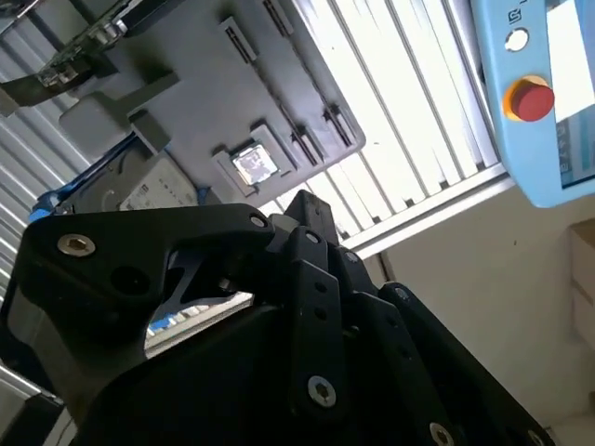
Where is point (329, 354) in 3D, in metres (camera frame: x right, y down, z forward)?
(0.006, 0.026, 0.071)

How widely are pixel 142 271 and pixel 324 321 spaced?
39mm

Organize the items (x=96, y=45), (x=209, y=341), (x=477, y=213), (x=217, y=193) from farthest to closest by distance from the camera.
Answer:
(x=477, y=213) > (x=217, y=193) > (x=96, y=45) > (x=209, y=341)

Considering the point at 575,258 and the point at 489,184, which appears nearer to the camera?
the point at 489,184

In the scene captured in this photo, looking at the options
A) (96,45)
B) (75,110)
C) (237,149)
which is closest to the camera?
(75,110)

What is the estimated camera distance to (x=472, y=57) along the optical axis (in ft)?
1.059

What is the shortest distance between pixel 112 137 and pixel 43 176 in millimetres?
229

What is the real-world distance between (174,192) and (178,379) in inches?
11.60

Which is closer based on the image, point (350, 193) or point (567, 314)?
point (350, 193)

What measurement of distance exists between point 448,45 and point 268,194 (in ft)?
0.706

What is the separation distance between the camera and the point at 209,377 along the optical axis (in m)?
0.064

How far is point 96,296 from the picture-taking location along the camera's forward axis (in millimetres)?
65

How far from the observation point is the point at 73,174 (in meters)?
0.379

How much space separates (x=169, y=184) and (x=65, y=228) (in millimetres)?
273

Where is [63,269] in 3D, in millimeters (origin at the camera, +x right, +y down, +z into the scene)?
(-42, 9, 65)

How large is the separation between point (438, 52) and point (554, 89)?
102 mm

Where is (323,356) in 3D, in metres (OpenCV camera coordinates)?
(0.005, 0.026, 0.070)

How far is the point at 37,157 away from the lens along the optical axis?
1.211ft

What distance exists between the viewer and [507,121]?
1.050 ft

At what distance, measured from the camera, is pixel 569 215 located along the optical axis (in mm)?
1309

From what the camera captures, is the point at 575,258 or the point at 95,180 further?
the point at 575,258

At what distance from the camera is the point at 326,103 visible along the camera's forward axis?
0.335 metres

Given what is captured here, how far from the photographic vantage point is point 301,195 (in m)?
0.156
